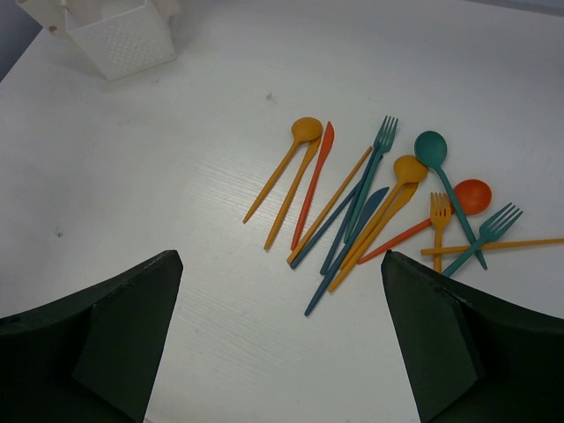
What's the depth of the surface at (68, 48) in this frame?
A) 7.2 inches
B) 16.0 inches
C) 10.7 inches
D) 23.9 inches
D

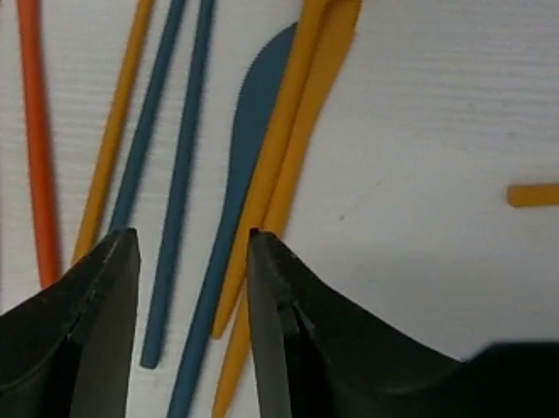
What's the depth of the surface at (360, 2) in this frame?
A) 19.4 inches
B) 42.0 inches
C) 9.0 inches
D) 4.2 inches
C

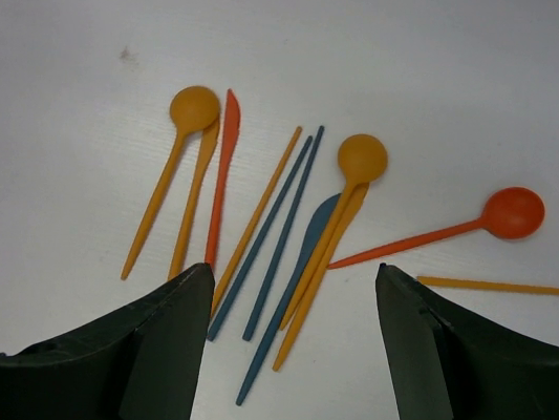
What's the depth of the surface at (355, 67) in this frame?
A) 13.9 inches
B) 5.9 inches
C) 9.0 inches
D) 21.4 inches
A

